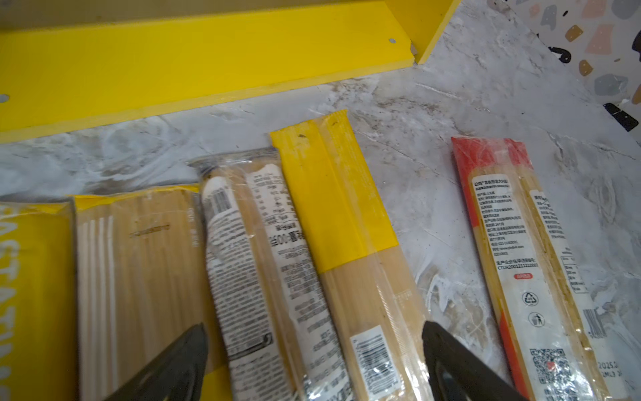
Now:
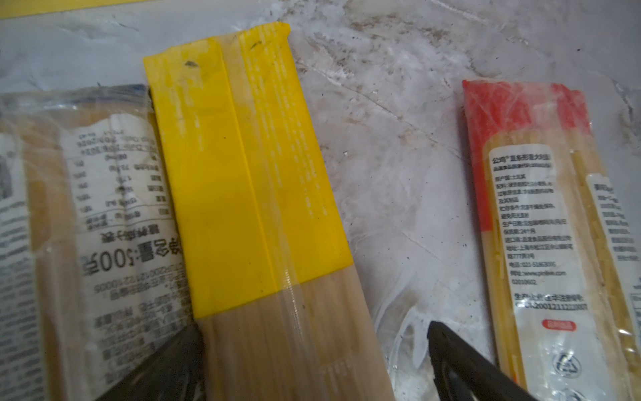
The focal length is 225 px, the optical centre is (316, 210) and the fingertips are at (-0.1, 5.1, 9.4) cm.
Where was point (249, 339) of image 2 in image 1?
[354, 280]
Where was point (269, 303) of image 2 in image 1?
[362, 262]
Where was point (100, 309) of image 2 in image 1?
[282, 263]
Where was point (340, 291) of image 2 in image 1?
[397, 257]
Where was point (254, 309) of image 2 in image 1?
[354, 265]
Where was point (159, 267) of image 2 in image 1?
[300, 245]
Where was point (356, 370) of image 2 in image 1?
[411, 297]
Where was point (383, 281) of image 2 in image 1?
[416, 259]
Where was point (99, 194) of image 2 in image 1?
[269, 206]
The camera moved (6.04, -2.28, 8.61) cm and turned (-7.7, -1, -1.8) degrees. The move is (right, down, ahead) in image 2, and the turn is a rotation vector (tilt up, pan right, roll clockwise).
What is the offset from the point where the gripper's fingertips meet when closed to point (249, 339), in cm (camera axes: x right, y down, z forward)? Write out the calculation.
Match in image 1: (354, 280)
Lens distortion: small
Without the rotation = (354, 280) rotated by (7.7, 1, 1.8) degrees = (355, 249)
Shift in x = 355 − 249 = 106 px
Pixels from centre = 355 − 316 = 39 px
Depth = (focal length × move right − pixels from centre × move ahead) / shift = (225 × 6.04 − 39 × 8.61) / 106 = (1359 − 335.79) / 106 = 1023.21 / 106 = 9.7 cm
Right of the camera ≈ -2.9 cm
Down from the camera ≈ 5.1 cm
From the fingertips = (right, down, depth) − fingertips = (-2.9, 5.1, 9.7) − (-0.1, 5.1, 9.4) = (-2.8, 0.0, 0.3) cm
If I closed now, would that point be between the fingertips? maybe
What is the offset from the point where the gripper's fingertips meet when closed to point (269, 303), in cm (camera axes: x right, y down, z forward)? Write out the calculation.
Match in image 1: (362, 262)
Lens distortion: small
Without the rotation = (362, 262) rotated by (7.7, 1, 1.8) degrees = (364, 232)
Shift in x = 364 − 269 = 95 px
Pixels from centre = 364 − 316 = 48 px
Depth = (focal length × move right − pixels from centre × move ahead) / shift = (225 × 6.04 − 48 × 8.61) / 95 = (1359 − 413.28) / 95 = 945.72 / 95 = 10.0 cm
Right of the camera ≈ -2.1 cm
Down from the camera ≈ 3.8 cm
From the fingertips = (right, down, depth) − fingertips = (-2.1, 3.8, 10.0) − (-0.1, 5.1, 9.4) = (-2.0, -1.3, 0.6) cm
If I closed now, would that point be between the fingertips? maybe
